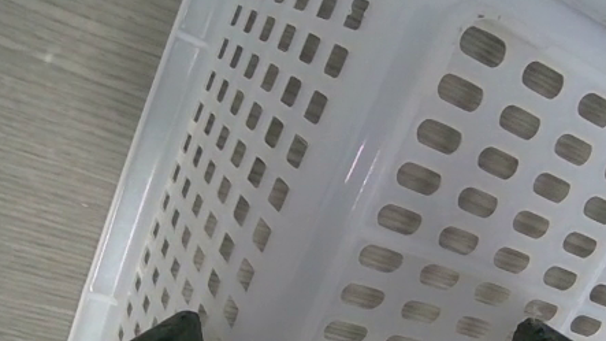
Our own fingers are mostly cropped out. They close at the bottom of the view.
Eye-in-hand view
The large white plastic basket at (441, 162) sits fifty-three millimetres from the gripper's fingertips.
